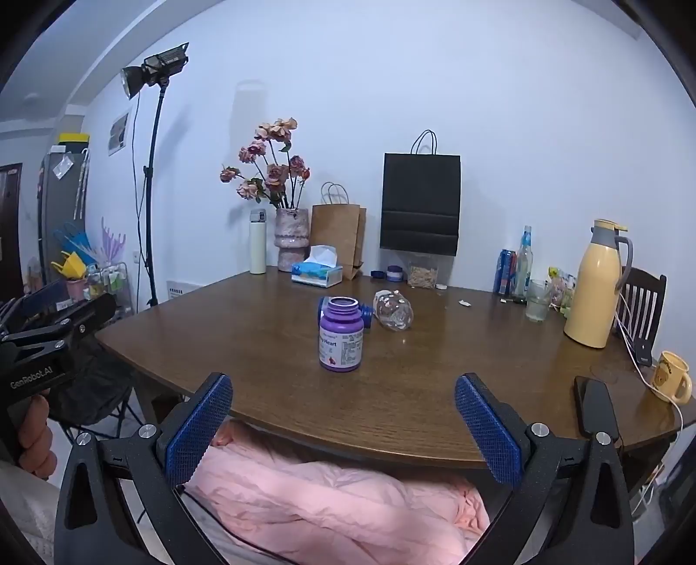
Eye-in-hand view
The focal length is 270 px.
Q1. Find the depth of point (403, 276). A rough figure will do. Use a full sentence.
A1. The camera's distance to point (403, 276) comes out to 95 cm.

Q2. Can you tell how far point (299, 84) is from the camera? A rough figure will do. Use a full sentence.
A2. The distance from the camera to point (299, 84) is 86 cm.

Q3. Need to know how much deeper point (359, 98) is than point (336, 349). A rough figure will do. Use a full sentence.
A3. Relative to the camera, point (359, 98) is deeper than point (336, 349) by 46 cm.

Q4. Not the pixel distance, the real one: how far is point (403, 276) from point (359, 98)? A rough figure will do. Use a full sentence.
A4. In the real scene, point (403, 276) and point (359, 98) are separated by 71 cm, point to point.

